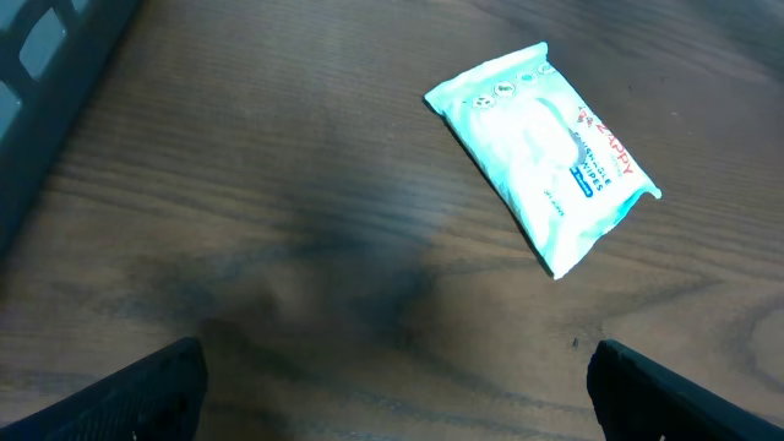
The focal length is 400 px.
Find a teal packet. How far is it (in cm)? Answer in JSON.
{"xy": [570, 181], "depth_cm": 20.3}
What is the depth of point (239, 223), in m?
0.19
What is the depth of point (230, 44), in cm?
22.8
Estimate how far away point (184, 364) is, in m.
0.09
